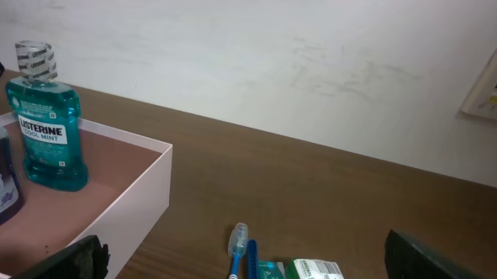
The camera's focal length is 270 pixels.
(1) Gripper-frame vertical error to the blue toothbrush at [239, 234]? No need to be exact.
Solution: down: 15 centimetres
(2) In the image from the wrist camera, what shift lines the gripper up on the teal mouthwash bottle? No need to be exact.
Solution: left: 20 centimetres, up: 0 centimetres
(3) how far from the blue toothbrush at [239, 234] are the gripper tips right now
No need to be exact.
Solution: roughly 22 centimetres
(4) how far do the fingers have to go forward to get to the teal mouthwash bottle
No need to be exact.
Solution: roughly 21 centimetres
